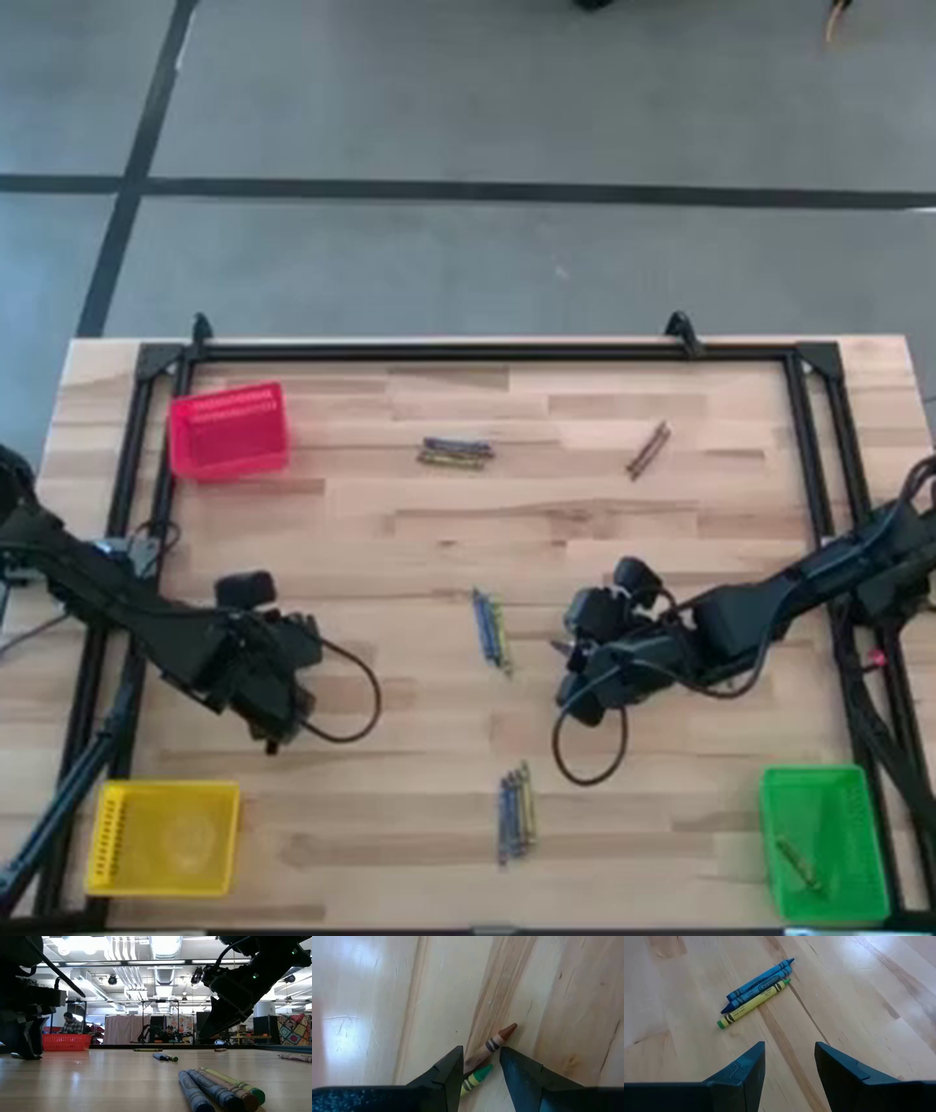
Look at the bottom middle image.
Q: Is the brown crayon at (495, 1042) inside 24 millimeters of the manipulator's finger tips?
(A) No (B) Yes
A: B
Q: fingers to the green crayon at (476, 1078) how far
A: 17 millimeters.
